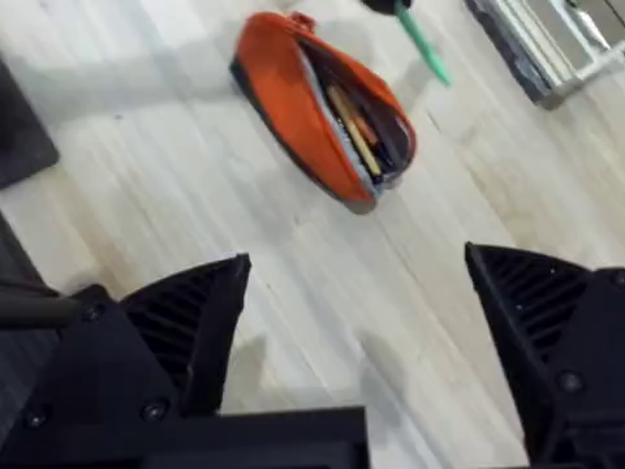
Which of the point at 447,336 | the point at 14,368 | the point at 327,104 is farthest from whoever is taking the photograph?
the point at 14,368

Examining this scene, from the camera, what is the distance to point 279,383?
496 mm

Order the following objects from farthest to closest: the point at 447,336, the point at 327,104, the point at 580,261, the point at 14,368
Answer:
the point at 14,368, the point at 580,261, the point at 447,336, the point at 327,104

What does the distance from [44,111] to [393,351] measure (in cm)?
44.9

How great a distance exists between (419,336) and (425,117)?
0.271 meters

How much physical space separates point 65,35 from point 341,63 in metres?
0.312

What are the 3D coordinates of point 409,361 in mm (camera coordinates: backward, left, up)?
(-520, -107, -140)

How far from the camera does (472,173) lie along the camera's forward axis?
58.3cm

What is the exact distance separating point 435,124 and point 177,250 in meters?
0.343

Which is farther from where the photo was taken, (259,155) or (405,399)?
(259,155)

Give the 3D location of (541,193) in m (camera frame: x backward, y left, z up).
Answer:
(-0.592, -0.296, 0.053)

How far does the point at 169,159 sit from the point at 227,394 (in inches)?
10.01

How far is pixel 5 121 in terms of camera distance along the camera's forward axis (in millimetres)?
503

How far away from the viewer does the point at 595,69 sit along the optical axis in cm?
58.2

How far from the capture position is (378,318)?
1.724ft

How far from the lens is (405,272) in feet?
1.778

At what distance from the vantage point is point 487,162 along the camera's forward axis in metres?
0.590

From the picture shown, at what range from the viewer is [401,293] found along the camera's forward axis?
536 mm

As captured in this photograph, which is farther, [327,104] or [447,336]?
[447,336]

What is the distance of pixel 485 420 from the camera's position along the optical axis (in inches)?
20.36

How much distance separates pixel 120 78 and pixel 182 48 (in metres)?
0.077

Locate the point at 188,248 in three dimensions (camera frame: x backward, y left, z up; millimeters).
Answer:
(-514, 129, -14)
